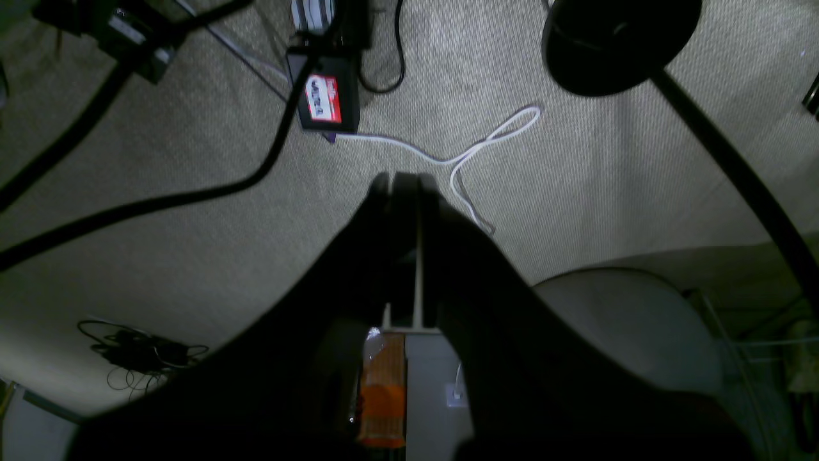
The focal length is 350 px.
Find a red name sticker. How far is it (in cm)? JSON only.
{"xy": [320, 88], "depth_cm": 55.8}
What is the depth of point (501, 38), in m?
0.564
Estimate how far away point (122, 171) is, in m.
0.785
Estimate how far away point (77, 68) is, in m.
0.613
